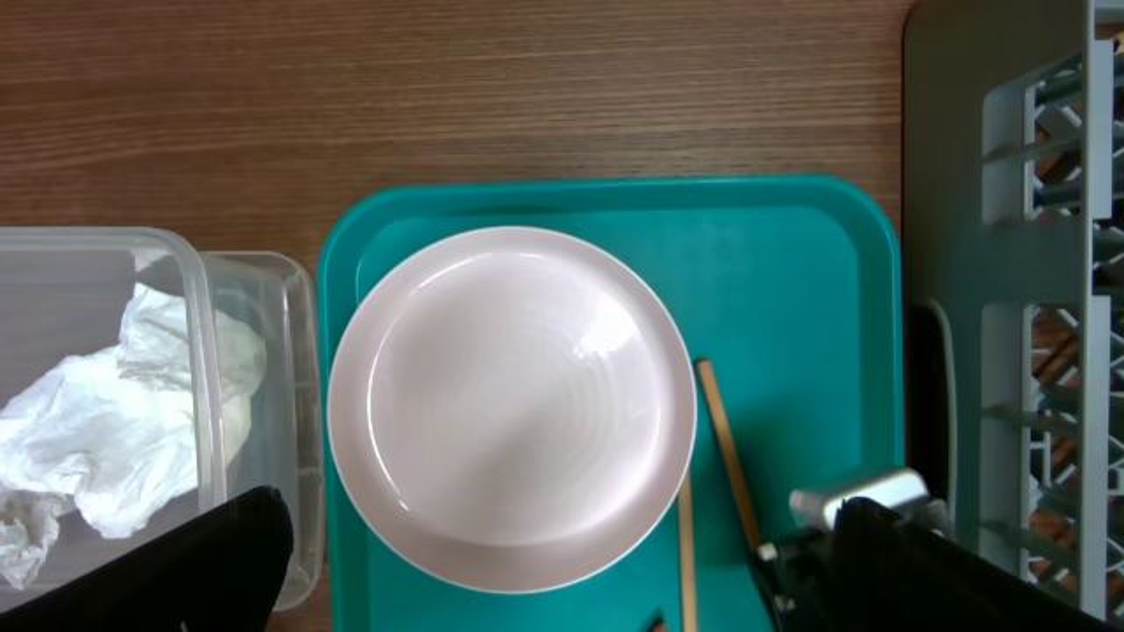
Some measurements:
**Question:** please estimate depth for the white bowl seen at x=513, y=387
Use m. Roughly is fine. Tell me briefly.
**Answer:** Approximately 0.31 m.

**Question:** What's the white bowl seen at x=513, y=387's width (m)? Roughly is fine. Answer in a sentence.
**Answer:** My estimate is 0.19 m.

